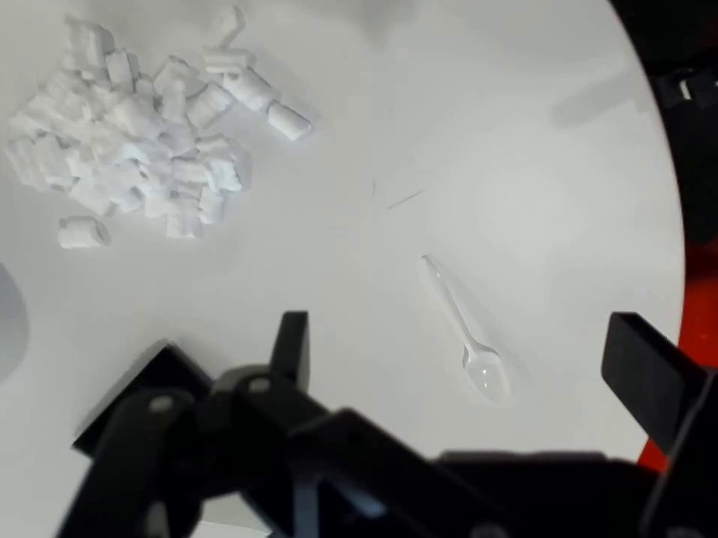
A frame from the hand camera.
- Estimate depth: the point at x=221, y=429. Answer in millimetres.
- 111 mm
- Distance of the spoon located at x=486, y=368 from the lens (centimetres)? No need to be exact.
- 46 cm
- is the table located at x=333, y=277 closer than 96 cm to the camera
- Yes
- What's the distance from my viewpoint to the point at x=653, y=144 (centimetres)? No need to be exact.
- 38 cm
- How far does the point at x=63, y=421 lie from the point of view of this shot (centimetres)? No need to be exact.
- 50 cm
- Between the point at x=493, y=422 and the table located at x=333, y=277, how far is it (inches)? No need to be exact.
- 8 in
